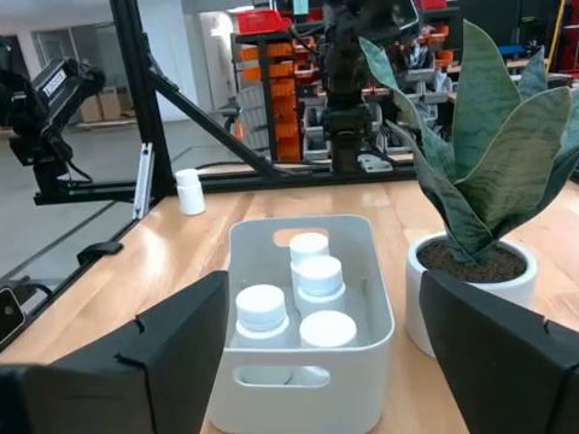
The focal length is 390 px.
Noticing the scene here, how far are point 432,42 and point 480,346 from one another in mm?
2253

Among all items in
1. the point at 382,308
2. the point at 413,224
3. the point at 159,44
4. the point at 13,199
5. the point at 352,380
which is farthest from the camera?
the point at 159,44

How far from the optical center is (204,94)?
5.083 m

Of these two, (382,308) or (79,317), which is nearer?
(382,308)

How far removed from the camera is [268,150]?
2765 mm

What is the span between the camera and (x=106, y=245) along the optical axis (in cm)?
55.9

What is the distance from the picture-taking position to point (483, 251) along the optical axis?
0.296m

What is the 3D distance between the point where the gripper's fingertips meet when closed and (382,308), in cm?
17.4

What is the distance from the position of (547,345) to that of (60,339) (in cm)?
42.1

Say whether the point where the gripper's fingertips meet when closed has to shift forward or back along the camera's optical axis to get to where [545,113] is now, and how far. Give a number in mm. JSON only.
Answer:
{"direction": "forward", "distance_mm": 68}

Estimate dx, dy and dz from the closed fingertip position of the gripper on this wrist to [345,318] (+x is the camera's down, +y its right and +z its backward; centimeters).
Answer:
(4.8, 2.7, -14.7)

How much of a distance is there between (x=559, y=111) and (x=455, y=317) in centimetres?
13.6

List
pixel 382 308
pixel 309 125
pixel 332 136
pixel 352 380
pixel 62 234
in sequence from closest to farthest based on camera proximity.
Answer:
pixel 352 380, pixel 382 308, pixel 332 136, pixel 309 125, pixel 62 234

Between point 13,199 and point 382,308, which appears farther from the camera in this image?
point 13,199

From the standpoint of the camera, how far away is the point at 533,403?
64mm

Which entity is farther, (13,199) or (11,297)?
(13,199)

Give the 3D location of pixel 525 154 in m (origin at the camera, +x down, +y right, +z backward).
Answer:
(-0.033, 0.127, -0.210)

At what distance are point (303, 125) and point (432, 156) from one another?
93.29 inches

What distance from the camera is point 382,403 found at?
0.254 m

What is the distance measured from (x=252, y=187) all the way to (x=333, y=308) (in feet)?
1.530

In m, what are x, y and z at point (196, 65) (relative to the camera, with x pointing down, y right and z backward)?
(-1.948, -1.204, -4.991)

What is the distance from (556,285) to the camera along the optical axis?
38.6 cm

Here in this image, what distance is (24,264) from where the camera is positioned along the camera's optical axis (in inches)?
88.86

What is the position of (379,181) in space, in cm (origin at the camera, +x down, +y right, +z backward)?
(-6.6, 16.6, -72.4)

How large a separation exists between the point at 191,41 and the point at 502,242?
17.372 feet

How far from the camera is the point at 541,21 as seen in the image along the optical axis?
354.6cm

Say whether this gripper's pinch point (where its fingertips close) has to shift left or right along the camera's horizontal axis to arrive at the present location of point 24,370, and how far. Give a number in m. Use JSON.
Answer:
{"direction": "left", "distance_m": 0.034}
